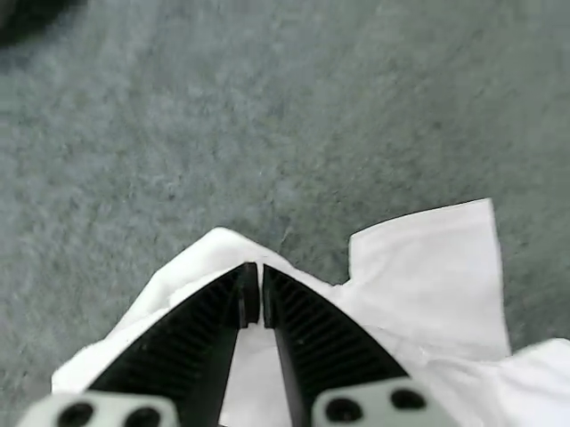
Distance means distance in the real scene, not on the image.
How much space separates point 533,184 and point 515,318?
10.2 cm

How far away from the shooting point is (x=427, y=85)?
0.933ft

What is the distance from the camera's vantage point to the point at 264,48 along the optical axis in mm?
264

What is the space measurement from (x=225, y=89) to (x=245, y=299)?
17.9 cm

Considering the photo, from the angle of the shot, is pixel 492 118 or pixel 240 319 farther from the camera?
pixel 492 118

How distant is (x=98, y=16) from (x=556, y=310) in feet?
1.26

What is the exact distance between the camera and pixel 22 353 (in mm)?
251

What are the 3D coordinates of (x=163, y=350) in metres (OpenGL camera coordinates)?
(-0.025, -0.032, -0.091)

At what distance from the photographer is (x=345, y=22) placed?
0.890 ft

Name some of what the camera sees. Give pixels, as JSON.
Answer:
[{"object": "white shirt", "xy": [427, 266]}]

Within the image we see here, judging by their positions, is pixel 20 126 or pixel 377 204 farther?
pixel 377 204

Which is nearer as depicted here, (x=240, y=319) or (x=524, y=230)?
(x=240, y=319)

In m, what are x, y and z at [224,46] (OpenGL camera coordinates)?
(-0.032, 0.104, -0.260)

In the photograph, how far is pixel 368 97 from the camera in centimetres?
27.8

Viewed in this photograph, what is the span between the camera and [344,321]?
0.10m

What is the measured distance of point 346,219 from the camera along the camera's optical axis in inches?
11.10

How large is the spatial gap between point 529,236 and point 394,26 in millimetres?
184

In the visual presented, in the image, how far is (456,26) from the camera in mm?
285
